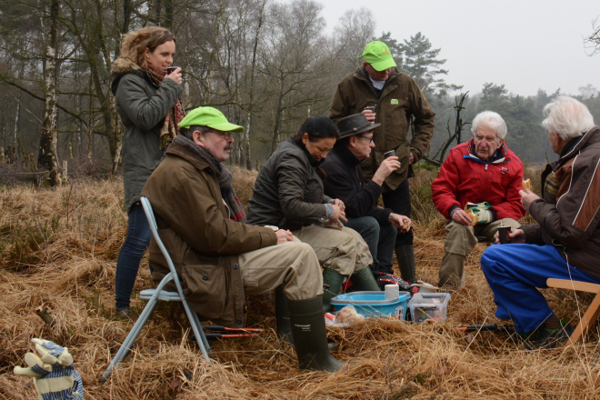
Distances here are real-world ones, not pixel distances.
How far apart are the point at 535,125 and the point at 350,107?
1803 inches

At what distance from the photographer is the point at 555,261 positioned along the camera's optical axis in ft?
10.6

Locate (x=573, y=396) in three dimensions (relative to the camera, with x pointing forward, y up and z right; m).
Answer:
(2.39, -0.87, 1.21)

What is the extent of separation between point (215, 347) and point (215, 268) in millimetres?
638

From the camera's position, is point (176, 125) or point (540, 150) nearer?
point (176, 125)

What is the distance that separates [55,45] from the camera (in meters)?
12.5

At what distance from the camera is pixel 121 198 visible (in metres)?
8.80

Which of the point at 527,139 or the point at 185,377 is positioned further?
the point at 527,139

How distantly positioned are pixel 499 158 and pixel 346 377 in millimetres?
2645

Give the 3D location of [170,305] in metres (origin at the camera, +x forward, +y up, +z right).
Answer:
(3.49, -0.64, -0.78)

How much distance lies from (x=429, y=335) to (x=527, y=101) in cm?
5065

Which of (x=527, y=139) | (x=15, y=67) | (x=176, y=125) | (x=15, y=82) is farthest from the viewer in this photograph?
(x=527, y=139)

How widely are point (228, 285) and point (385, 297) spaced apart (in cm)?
128

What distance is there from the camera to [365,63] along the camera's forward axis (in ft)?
16.2

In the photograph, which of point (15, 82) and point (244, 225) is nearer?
point (244, 225)

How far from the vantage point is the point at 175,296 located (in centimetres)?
300

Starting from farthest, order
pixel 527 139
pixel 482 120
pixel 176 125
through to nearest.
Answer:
pixel 527 139 → pixel 482 120 → pixel 176 125

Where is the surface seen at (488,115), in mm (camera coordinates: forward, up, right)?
(4678, 727, 1615)

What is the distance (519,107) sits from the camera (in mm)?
45958

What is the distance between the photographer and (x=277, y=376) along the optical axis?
3.07m

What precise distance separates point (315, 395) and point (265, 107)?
90.0ft

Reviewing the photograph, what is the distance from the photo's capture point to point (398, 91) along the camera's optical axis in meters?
4.88

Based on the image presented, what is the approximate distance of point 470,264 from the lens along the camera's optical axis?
19.2 feet
